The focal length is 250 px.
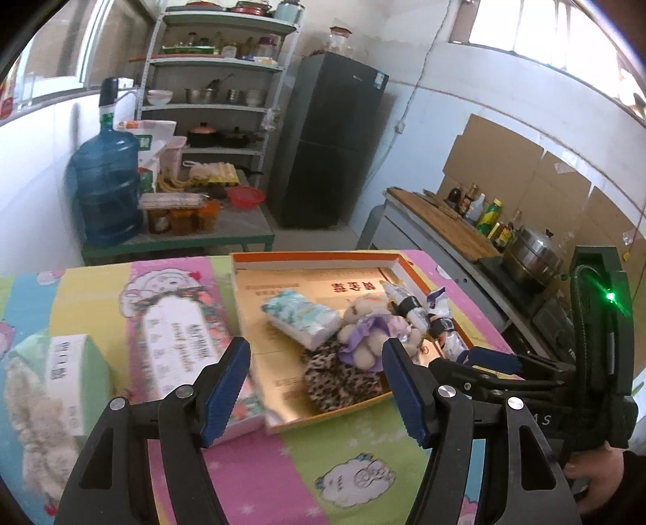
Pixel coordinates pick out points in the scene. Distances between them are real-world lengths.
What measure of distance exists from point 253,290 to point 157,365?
178 mm

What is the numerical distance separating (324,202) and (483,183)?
51.28 inches

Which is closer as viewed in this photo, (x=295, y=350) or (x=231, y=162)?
(x=295, y=350)

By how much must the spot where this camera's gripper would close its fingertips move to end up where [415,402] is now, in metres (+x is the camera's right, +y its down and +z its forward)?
(0.034, 0.009, -0.056)

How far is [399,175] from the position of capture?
5.802 ft

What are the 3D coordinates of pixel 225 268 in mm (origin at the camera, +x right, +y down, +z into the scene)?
(-132, -11, 341)

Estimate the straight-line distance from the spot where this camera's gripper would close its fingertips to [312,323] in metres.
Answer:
0.12

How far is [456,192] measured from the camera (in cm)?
130.4

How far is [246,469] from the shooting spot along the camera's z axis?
0.519 ft

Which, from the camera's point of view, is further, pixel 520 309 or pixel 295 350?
pixel 520 309

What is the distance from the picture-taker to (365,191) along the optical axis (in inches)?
83.76

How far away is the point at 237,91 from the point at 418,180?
1.56 m

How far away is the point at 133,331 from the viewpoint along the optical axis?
0.717ft

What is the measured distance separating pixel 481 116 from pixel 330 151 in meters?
1.15

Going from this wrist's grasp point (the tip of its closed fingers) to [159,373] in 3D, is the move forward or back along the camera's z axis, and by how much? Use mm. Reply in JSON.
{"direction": "forward", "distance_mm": 19}

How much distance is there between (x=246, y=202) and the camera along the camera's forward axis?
1.08 meters

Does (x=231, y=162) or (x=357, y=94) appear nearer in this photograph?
(x=357, y=94)

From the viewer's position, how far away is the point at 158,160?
93.5cm

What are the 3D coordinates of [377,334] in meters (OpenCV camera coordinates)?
(0.055, 0.055, 0.226)

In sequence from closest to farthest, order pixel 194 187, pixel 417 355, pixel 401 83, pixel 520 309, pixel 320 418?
pixel 320 418 < pixel 417 355 < pixel 520 309 < pixel 194 187 < pixel 401 83

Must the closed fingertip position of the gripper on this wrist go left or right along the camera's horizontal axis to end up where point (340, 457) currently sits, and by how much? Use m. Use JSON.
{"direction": "right", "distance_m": 0.021}

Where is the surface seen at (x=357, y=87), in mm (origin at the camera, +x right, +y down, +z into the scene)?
(286, -1362, 1405)

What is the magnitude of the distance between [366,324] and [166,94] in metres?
1.89

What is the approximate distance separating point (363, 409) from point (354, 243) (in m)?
2.04

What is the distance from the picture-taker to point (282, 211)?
6.438 feet

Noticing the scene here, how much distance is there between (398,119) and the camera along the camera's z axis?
64.90 inches

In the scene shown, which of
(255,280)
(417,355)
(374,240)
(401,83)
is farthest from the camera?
(401,83)
